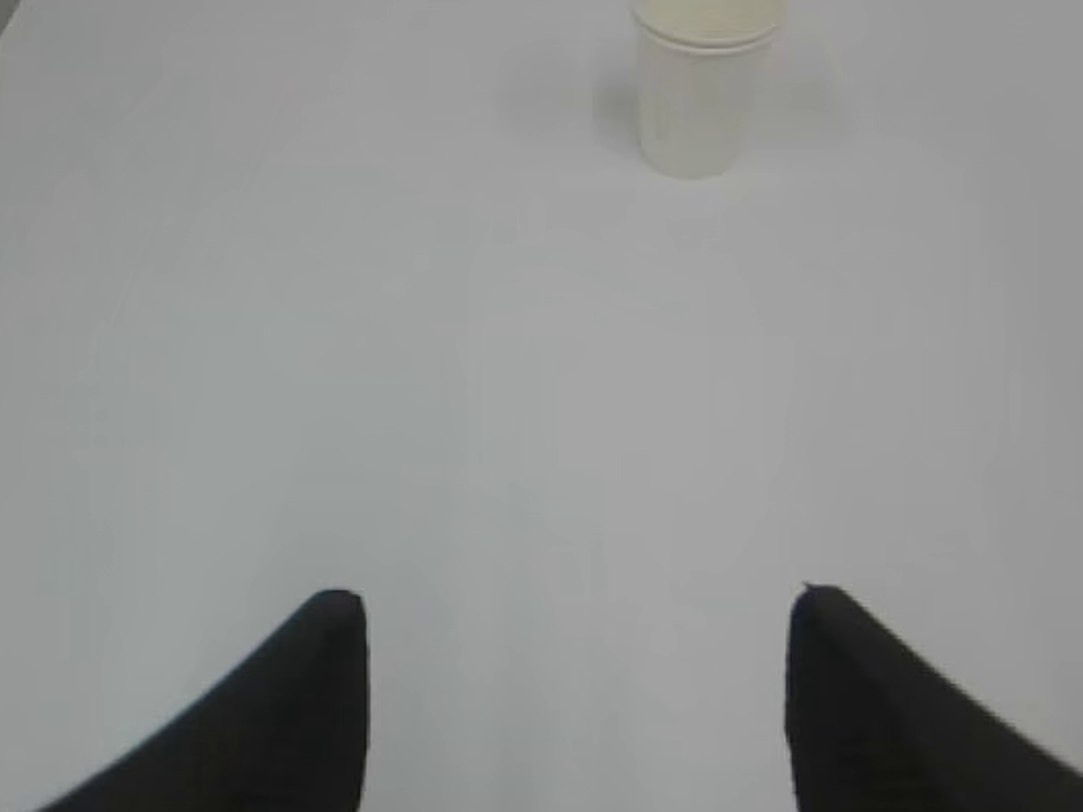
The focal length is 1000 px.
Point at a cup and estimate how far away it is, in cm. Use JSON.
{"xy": [711, 15], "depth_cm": 50.3}
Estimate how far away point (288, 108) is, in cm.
55.6
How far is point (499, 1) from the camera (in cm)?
62.2
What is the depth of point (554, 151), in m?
0.54
